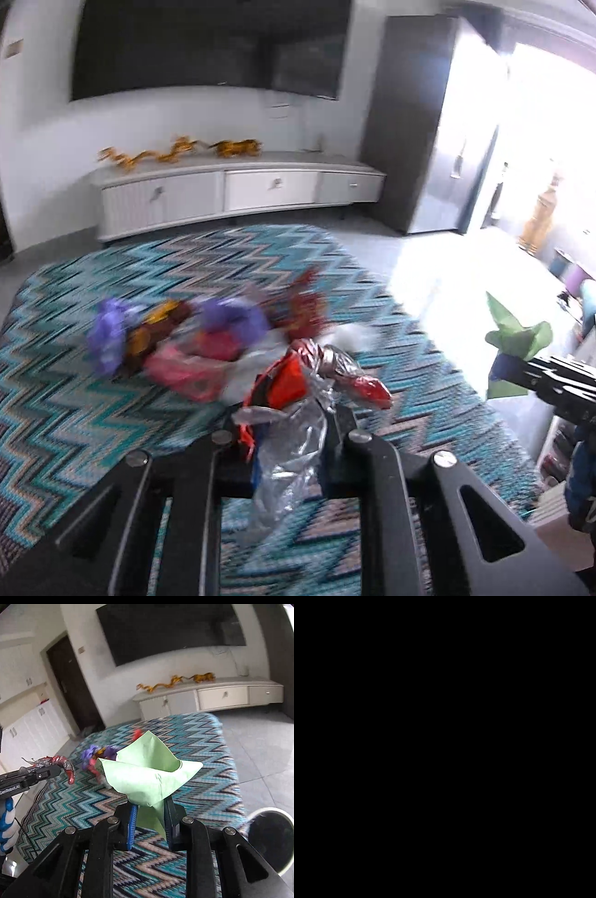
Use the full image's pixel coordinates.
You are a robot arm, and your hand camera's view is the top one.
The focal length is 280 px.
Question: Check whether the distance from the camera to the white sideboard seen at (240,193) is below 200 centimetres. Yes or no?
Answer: Yes.

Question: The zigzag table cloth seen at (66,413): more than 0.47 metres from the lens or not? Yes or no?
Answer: No.

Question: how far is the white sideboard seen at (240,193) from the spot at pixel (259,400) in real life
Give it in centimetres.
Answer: 142.2 centimetres.

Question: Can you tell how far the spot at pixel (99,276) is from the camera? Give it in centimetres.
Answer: 35.1 centimetres.

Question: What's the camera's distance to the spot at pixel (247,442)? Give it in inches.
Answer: 3.0 inches.

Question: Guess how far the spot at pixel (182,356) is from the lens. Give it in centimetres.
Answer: 24.0 centimetres.

